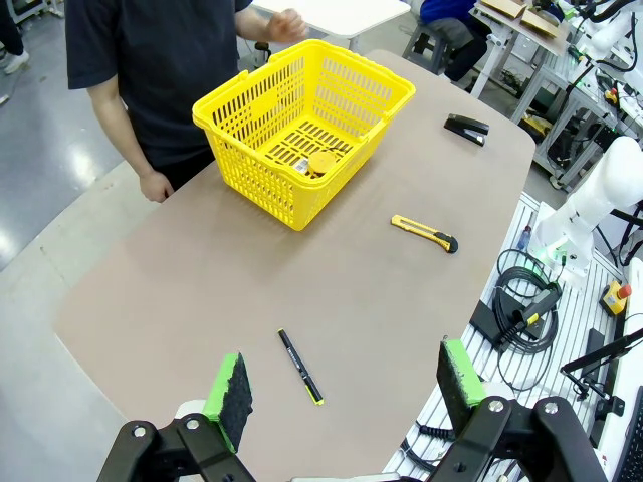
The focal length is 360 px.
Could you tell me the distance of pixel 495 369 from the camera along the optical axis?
729 mm

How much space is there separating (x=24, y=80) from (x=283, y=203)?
3175mm

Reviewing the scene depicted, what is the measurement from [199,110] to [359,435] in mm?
564

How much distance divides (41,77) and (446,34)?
315.9 cm

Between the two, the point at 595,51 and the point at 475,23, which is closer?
the point at 595,51

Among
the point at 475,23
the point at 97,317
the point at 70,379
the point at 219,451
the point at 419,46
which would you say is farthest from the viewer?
the point at 419,46

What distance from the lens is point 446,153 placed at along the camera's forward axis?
2.762ft

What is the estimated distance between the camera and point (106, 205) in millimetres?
1645

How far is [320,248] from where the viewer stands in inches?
25.93

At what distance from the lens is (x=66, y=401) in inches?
45.75

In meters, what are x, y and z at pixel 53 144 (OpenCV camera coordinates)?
(-1.686, -0.633, 1.808)

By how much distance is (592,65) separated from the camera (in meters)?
1.407

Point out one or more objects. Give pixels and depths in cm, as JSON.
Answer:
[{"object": "pen", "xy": [299, 367], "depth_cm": 54.0}]

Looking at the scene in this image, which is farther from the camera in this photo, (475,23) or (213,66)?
(475,23)

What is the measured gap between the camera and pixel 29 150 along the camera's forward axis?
1.762 m

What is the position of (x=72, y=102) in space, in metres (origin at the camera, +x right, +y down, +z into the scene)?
(-1.745, -0.997, 2.015)

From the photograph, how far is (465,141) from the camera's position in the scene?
88.1cm

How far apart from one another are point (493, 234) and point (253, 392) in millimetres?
583
